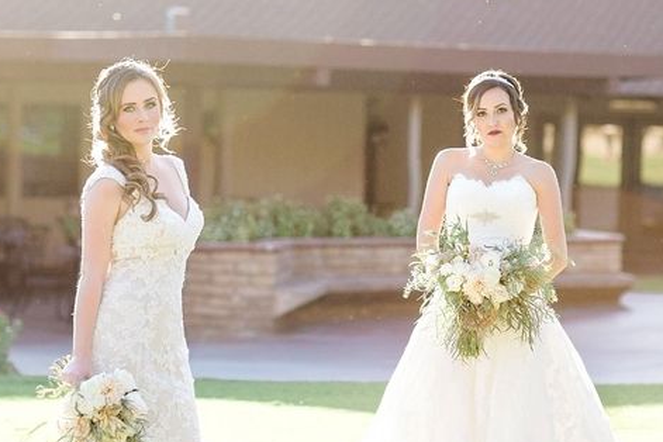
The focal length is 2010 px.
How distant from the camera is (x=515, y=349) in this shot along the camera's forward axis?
334 inches

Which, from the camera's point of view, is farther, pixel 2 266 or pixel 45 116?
pixel 45 116

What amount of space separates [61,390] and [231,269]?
14.9 meters

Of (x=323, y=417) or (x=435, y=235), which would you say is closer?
(x=435, y=235)

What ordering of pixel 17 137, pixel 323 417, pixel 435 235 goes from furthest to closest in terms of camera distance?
pixel 17 137, pixel 323 417, pixel 435 235

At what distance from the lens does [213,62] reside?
23.2 m

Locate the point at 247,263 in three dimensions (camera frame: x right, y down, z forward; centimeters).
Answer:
(-92, 47, 2181)

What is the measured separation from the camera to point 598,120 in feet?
115

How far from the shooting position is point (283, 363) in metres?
19.1

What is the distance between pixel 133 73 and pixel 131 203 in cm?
45

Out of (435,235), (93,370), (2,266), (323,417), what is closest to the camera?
(93,370)

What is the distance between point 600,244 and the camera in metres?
24.7

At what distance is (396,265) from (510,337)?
15.2m

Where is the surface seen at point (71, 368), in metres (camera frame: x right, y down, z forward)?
(-0.90, 0.51, 6.94)

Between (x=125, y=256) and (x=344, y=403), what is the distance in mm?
8600

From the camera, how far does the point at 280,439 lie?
13121 millimetres

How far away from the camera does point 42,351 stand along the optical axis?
20.2m

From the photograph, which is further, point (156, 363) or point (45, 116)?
point (45, 116)

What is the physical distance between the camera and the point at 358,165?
31188mm

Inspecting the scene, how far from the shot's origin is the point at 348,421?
14.3 meters

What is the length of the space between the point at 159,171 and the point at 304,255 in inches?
627

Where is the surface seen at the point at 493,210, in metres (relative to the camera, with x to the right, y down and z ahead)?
(0.69, -0.05, 8.59)

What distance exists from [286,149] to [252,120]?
2.56 feet
